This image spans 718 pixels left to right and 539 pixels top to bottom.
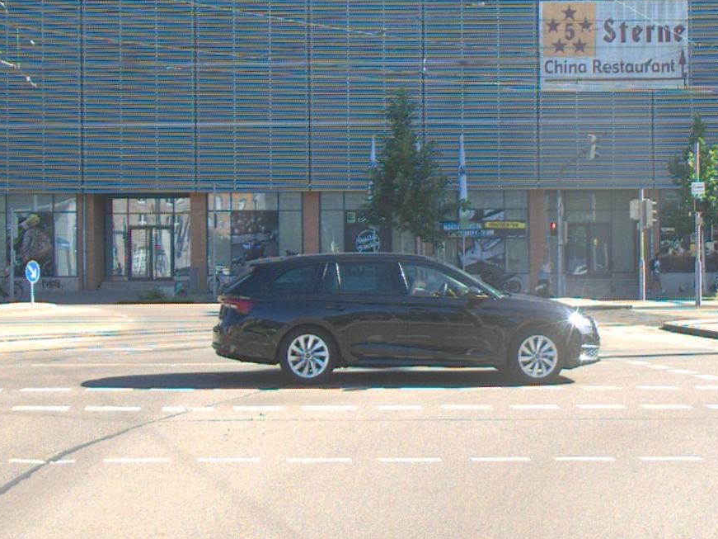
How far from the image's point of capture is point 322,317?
15260mm

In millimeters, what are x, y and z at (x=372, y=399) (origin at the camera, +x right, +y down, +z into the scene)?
(135, 1288, 13905)

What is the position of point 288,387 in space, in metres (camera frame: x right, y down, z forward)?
(-0.79, 1.26, 14.91)

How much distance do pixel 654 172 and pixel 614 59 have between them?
542 centimetres

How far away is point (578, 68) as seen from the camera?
2443 inches

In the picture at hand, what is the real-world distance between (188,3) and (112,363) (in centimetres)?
4708

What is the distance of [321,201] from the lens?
63.3 meters

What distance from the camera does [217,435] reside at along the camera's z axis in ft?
36.9

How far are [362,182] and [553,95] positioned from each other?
979cm

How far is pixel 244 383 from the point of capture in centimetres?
1531

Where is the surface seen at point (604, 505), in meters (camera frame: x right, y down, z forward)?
(1.54, 1.41, 8.34)

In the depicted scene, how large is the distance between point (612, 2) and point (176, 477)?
56.1 meters

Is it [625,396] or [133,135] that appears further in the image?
[133,135]

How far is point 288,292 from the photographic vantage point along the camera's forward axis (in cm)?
1530

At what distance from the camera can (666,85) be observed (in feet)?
203

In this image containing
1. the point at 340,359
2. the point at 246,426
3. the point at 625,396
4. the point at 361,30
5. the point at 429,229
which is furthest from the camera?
the point at 361,30

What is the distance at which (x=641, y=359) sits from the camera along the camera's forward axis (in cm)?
1865

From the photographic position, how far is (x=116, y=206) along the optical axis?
6562cm

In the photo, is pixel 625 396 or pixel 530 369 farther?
pixel 530 369

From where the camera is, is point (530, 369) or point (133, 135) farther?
point (133, 135)

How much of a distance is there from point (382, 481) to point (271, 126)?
5419 centimetres

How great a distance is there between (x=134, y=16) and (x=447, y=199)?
18.7 metres

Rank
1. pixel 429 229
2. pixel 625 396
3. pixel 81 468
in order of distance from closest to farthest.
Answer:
pixel 81 468
pixel 625 396
pixel 429 229
